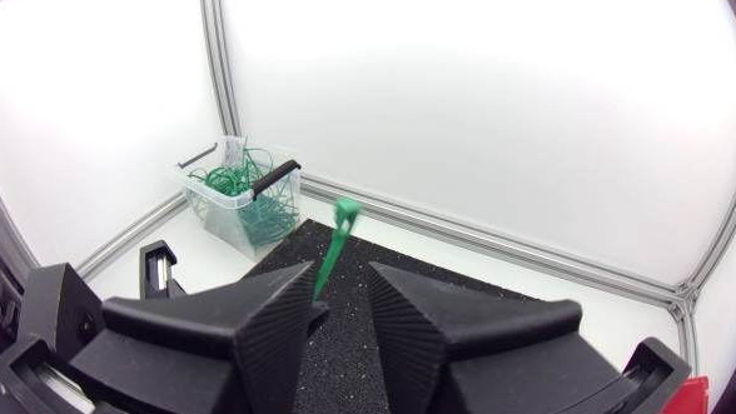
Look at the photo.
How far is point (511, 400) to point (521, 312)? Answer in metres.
0.020 metres
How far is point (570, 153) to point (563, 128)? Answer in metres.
0.047 metres
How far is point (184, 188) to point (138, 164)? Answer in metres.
0.183 metres
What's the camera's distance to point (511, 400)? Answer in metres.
0.031 metres
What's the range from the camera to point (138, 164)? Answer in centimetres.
54.2 centimetres
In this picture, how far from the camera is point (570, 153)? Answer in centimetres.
40.0 centimetres
